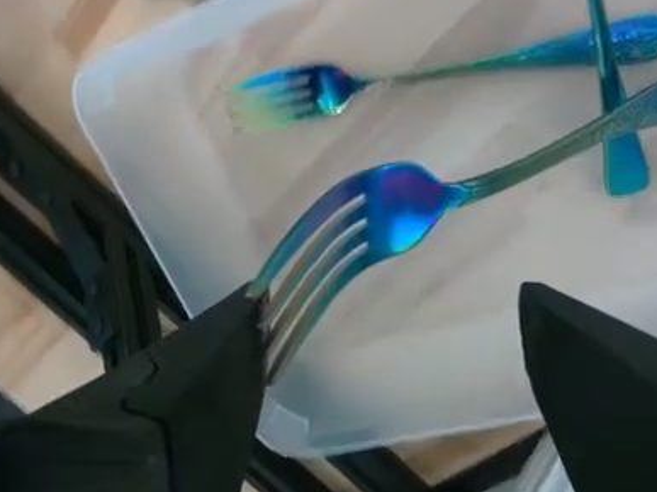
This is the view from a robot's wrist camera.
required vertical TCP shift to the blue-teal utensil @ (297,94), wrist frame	1.9 cm up
